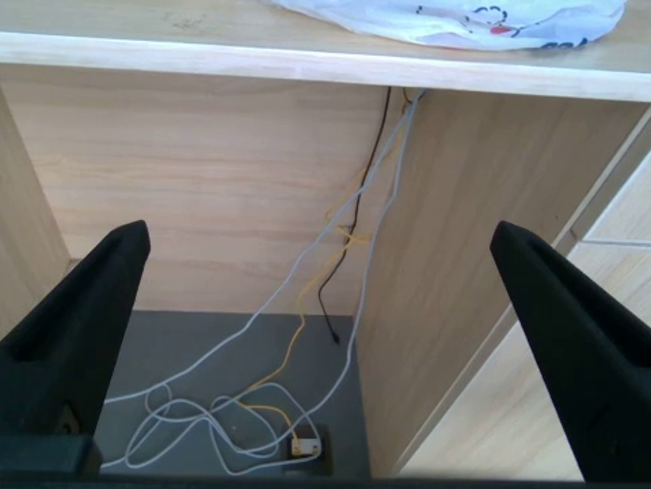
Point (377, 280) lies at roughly 42in from the camera.
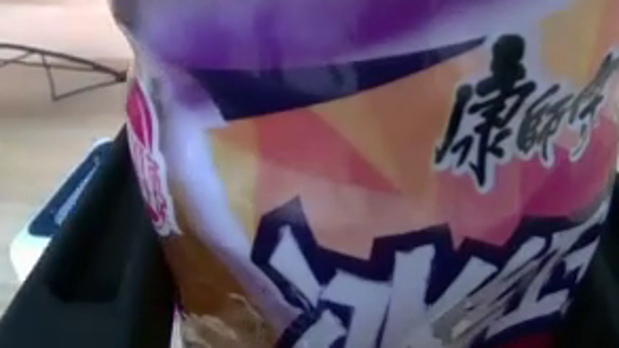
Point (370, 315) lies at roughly 3in from the camera.
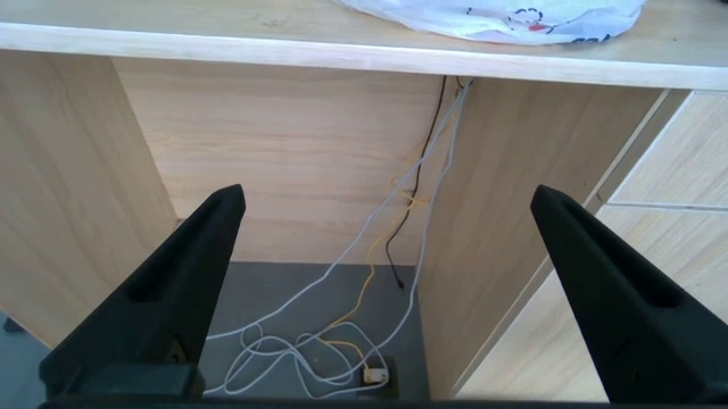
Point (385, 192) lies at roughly 42in from the camera.
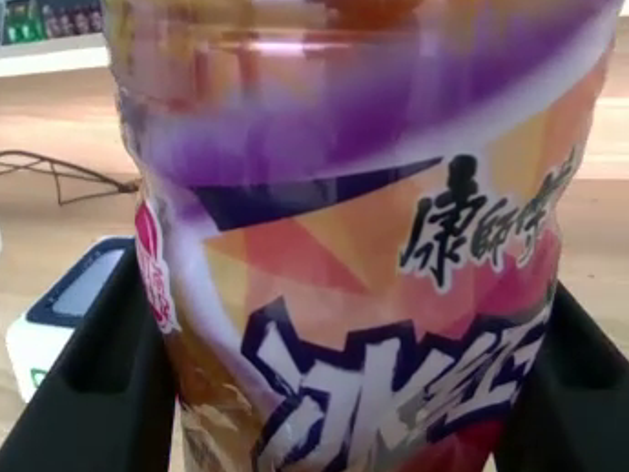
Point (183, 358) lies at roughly 3in from the camera.
